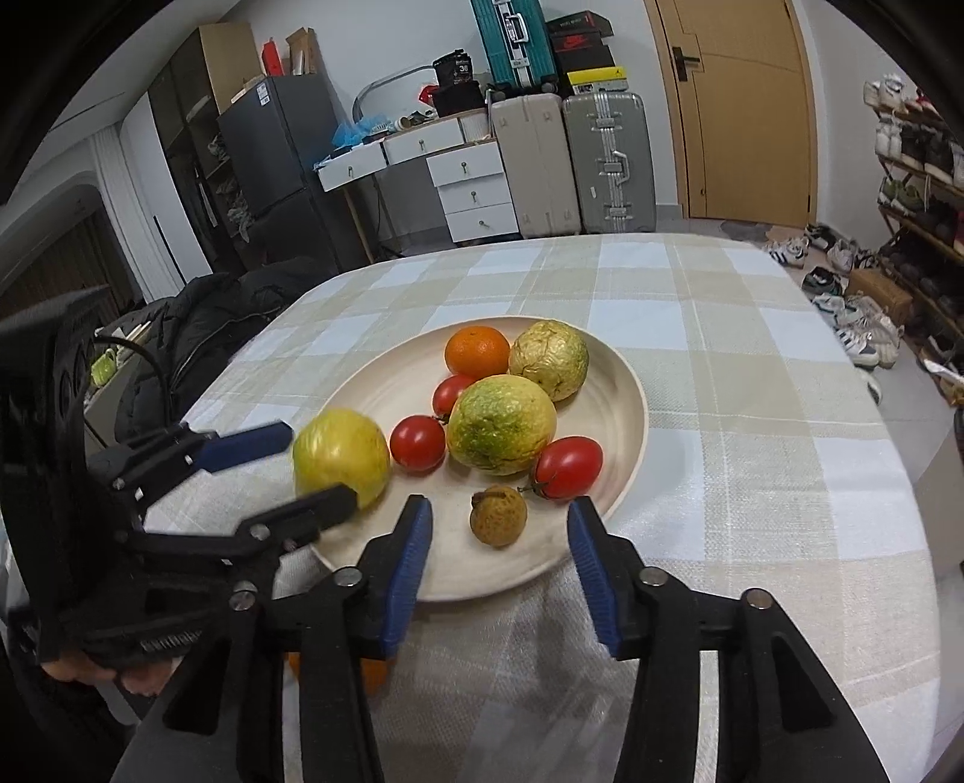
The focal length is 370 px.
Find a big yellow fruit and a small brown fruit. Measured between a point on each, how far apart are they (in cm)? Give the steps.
Big yellow fruit: at (341, 455), depth ~ 15.5 cm
Small brown fruit: at (499, 517), depth ~ 14.3 cm
Offset across the image ~ 7.4 cm
Depth offset = 15.5 - 14.3 = 1.2 cm
Distance = sqrt(offset across the image**2 + depth offset**2) = sqrt(7.4**2 + 1.2**2) = 7.5 cm
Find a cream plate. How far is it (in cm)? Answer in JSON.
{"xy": [627, 386], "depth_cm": 19.0}
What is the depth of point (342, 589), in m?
0.070
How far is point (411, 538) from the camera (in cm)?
9.5
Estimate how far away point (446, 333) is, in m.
0.275
